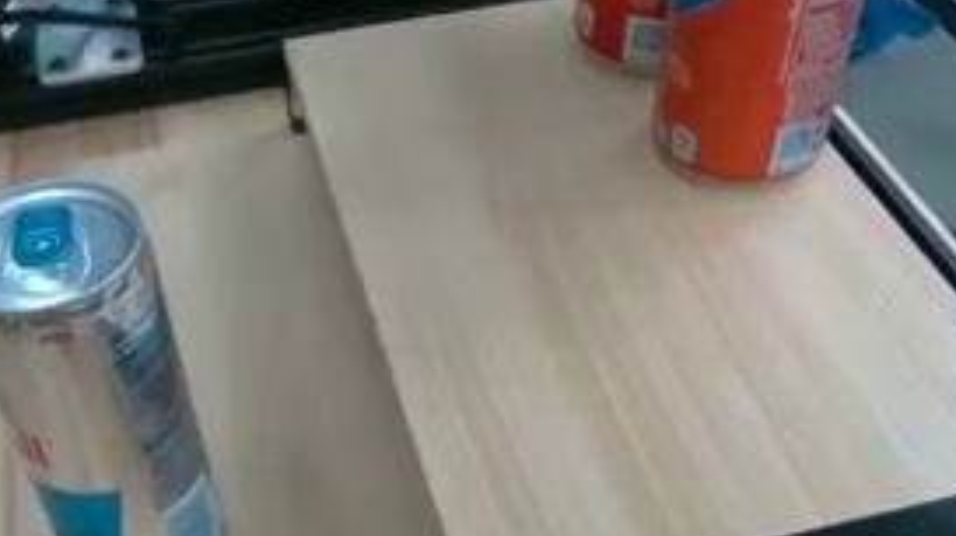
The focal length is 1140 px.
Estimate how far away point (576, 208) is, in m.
0.428
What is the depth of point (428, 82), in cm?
48.9
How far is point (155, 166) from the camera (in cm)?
53.1
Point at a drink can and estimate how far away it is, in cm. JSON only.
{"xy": [635, 5], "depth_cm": 45.3}
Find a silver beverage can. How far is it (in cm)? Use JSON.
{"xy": [50, 260], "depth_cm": 28.3}
